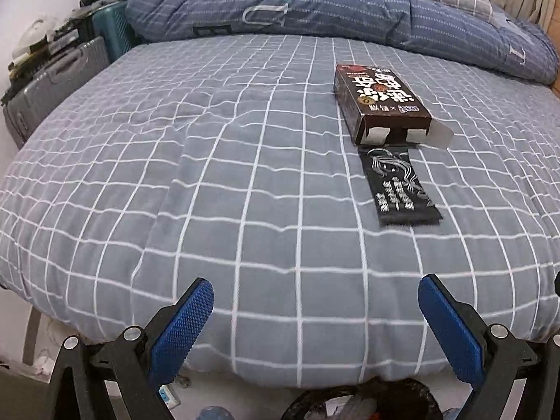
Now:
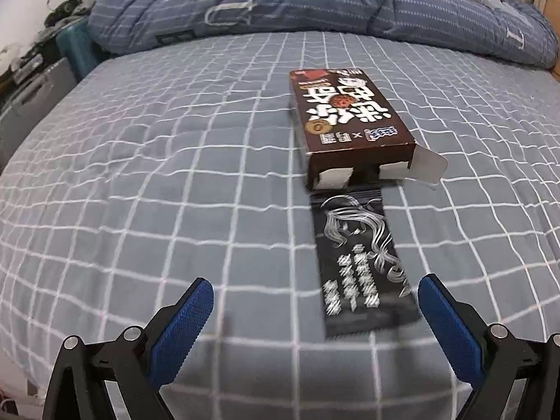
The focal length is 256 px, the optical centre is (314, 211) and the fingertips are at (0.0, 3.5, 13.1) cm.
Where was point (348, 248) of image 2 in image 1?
[389, 178]
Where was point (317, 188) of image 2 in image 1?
[363, 143]
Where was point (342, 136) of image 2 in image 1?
[383, 107]
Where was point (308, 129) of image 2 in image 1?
[359, 101]
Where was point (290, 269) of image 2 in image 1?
[349, 188]
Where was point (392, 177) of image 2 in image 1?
[414, 141]
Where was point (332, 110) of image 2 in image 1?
[374, 92]
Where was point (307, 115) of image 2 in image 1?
[357, 93]
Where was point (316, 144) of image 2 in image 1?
[367, 110]
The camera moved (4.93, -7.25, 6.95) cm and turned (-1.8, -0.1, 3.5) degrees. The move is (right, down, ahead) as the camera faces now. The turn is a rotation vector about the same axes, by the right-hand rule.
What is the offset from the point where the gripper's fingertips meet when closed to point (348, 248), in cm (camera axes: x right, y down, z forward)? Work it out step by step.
Match in image 1: (389, 178)
Lens distortion: small
Without the rotation = (389, 178) rotated by (1.8, 0.1, -3.5) degrees = (387, 165)
Disparity in y = 165 − 248 = -83 px
Pixels from centre = 165 − 211 = -46 px
Depth = (focal length × move down − pixels from centre × move ahead) / disparity = (256 × (-7.25) − (-46) × 6.95) / (-83) = (-1856 − (-319.7)) / (-83) = -1536.3 / (-83) = 18.5 cm
Right of the camera = (x − centre x) × depth / focal length = (348 − 314) × 18.5 / 256 = 2.5 cm
Down from the camera = (y − centre y) × depth / focal length = (248 − 211) × 18.5 / 256 = 2.7 cm
From the fingertips = (right, down, depth) − fingertips = (2.5, 2.7, 18.5) − (0.0, 3.5, 13.1) = (2.5, -0.8, 5.4) cm
Between the fingers? no
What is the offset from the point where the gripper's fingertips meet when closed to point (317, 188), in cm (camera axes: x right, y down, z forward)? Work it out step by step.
Match in image 1: (363, 143)
Lens distortion: too large to triangulate
Depth by eye ≈ 20.6 cm
Right of the camera = (x − centre x) × depth / focal length = (317 − 314) × 20.6 / 256 = 0.2 cm
Down from the camera = (y − centre y) × depth / focal length = (188 − 211) × 20.6 / 256 = -1.9 cm
From the fingertips = (right, down, depth) − fingertips = (0.2, -1.9, 20.6) − (0.0, 3.5, 13.1) = (0.2, -5.4, 7.5) cm
Between the fingers? no
